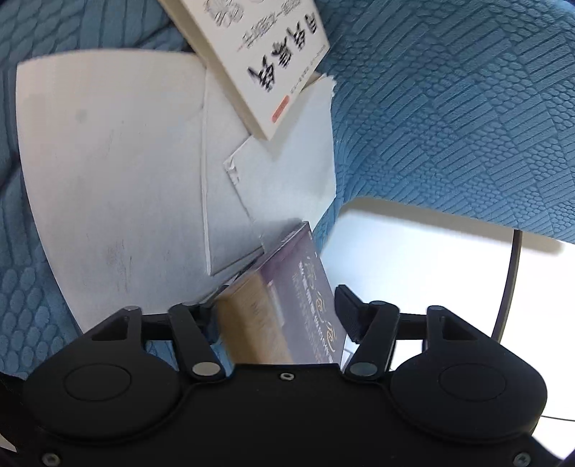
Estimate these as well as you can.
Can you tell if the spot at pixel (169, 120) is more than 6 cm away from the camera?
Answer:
Yes
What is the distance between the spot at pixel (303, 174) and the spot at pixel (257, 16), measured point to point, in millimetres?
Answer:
That's roughly 176 mm.
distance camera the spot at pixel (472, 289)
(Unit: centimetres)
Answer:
It's roughly 38.2 cm from the lens.
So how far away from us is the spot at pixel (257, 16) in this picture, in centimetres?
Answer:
14.1 cm, roughly.
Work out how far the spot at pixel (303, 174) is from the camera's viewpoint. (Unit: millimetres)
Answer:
It's 288 mm away.
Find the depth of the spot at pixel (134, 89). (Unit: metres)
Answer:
Somewhere near 0.105 m.
